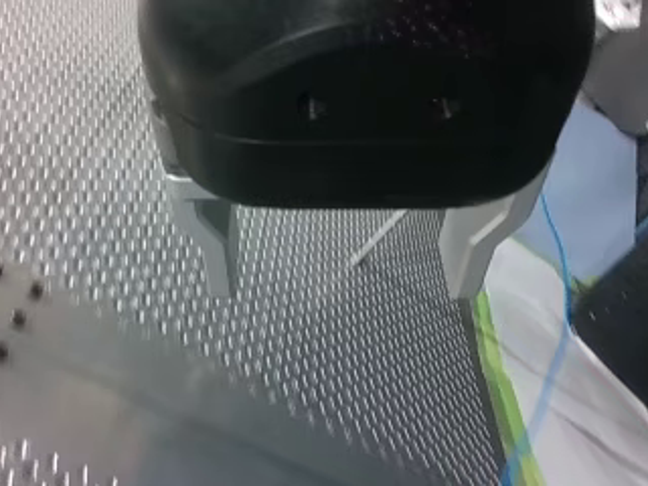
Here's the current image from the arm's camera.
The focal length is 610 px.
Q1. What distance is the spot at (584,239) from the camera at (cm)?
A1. Around 137.6 cm.

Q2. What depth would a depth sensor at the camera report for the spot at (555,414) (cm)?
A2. Around 82.1 cm.

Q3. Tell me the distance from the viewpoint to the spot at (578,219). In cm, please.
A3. Around 139.6 cm.

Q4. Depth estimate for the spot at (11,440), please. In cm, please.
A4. Around 36.1 cm.

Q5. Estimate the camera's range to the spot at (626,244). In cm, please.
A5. Around 140.8 cm.

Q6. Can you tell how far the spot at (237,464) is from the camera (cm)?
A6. Around 45.0 cm.

